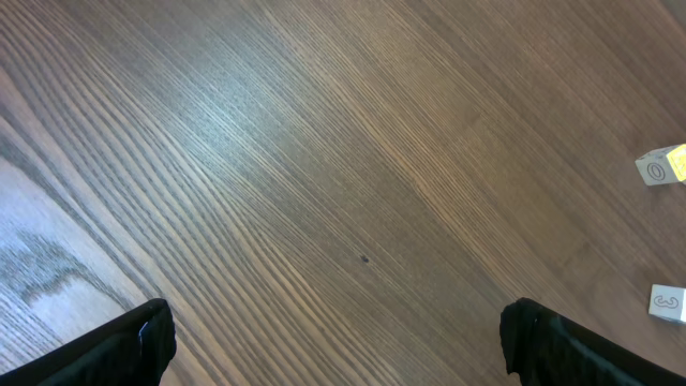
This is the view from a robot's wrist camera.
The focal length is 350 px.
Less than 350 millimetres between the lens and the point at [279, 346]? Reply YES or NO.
YES
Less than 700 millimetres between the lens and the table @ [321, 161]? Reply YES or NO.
YES
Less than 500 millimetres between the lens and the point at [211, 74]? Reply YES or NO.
YES
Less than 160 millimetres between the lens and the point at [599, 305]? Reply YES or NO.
NO
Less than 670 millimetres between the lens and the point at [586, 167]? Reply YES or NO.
YES
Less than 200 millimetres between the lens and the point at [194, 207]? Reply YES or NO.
NO
